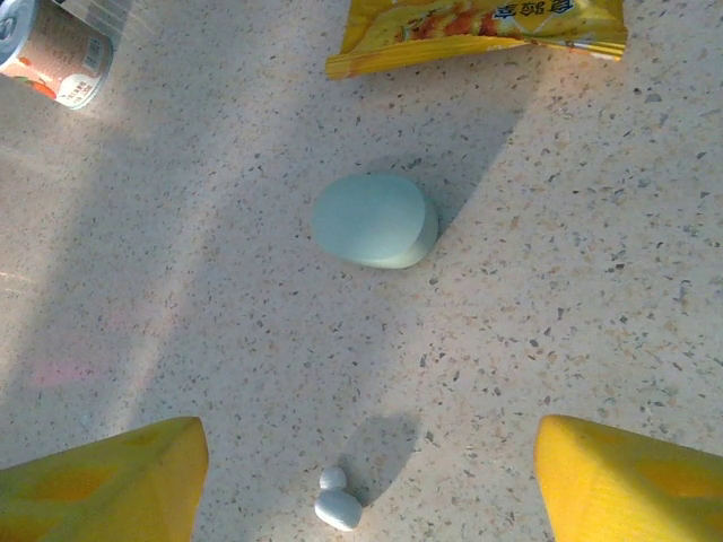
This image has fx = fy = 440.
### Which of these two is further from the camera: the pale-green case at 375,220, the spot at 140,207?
That would be the spot at 140,207.

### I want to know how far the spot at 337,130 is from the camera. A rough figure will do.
25 centimetres from the camera.

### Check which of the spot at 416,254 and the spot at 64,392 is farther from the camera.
It's the spot at 64,392.

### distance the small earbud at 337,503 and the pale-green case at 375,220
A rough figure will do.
They're about 12 centimetres apart.

